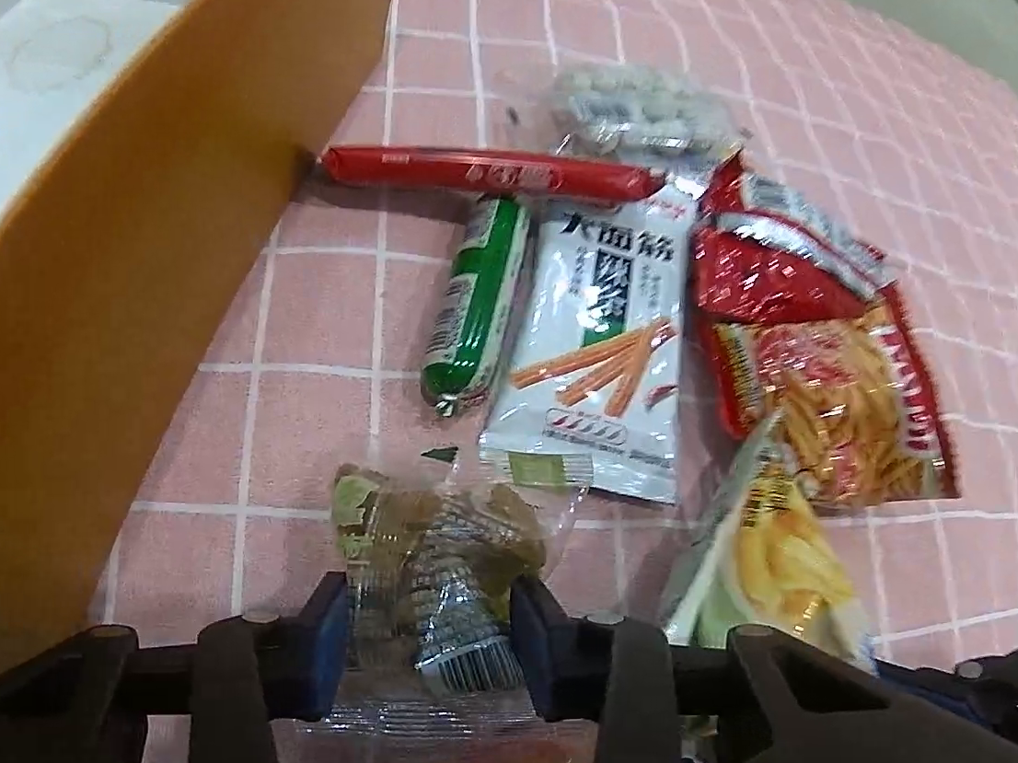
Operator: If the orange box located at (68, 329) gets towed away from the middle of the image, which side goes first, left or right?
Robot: Left
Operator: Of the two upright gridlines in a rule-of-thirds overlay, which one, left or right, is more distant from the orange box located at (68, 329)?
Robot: Right
